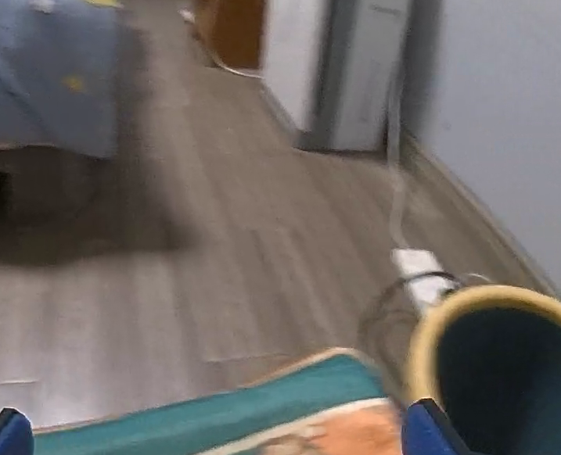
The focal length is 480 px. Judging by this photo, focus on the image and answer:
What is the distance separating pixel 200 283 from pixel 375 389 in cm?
46.0

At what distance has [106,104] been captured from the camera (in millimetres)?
711

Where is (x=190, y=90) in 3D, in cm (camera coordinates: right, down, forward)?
(-27.2, -43.4, 145.2)

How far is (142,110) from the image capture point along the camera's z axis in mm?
1293

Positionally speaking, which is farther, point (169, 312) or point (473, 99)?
point (473, 99)

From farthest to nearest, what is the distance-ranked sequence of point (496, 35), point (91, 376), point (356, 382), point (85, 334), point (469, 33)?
point (469, 33) > point (496, 35) > point (85, 334) > point (91, 376) > point (356, 382)

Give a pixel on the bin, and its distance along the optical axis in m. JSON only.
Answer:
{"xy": [494, 302], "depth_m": 0.433}

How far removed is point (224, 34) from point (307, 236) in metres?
0.996

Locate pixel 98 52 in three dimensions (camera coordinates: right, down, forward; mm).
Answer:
(-268, -274, 668)

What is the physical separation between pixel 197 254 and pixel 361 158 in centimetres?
57.7

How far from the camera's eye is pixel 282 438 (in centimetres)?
30.0

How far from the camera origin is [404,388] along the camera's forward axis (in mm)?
655

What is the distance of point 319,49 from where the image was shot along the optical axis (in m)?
1.055

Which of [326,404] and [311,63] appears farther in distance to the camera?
[311,63]

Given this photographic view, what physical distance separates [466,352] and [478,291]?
0.069m

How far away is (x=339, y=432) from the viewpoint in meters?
0.312

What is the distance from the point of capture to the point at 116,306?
699 mm

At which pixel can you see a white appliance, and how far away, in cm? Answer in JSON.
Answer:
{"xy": [337, 37], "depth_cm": 104.7}

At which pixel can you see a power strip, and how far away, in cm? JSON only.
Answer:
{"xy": [415, 267], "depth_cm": 84.3}

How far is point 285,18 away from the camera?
46.92 inches
